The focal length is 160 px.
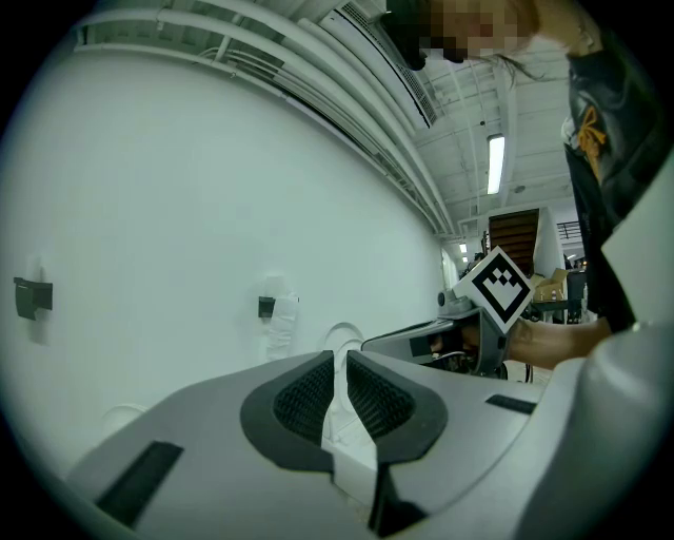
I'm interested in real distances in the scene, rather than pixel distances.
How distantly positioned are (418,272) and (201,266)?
264.3 centimetres

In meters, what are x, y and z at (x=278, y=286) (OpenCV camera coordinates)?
(-0.302, 0.078, 0.767)

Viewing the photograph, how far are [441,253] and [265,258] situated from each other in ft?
16.185

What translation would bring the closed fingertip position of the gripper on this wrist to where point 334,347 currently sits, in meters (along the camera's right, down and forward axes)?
(-0.030, 0.329, 0.636)

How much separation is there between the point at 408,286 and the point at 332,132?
6.379 ft

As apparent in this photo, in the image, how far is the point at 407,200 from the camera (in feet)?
8.138

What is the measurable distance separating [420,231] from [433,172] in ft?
3.663

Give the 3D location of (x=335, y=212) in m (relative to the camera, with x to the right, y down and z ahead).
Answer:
(-0.025, -0.438, 1.152)

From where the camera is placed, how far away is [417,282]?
2327 millimetres

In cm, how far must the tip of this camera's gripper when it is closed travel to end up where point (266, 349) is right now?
68.5

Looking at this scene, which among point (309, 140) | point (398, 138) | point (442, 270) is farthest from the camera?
point (442, 270)

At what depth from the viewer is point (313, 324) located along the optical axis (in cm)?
90.7

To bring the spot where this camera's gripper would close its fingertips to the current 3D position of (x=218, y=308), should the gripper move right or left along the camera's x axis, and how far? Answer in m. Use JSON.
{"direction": "left", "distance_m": 0.516}

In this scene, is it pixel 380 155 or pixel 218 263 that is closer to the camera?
pixel 218 263

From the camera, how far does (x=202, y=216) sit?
546 millimetres

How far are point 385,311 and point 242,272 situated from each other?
1321 mm

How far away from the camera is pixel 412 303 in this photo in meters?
2.083

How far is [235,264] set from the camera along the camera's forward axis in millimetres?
642

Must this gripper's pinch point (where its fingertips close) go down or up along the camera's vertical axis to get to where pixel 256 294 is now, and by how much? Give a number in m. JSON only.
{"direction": "down", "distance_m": 0.060}

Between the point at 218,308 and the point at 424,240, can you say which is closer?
the point at 218,308

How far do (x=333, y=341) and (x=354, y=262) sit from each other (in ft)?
2.187

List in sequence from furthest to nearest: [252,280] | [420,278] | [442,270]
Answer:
[442,270], [420,278], [252,280]

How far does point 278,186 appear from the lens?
32.60 inches

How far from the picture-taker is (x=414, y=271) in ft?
7.463

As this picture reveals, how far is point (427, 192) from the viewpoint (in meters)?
2.154

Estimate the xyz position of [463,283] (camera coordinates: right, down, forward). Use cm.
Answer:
(14.2, 1.4, 15.4)

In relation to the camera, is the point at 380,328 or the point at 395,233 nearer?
the point at 380,328
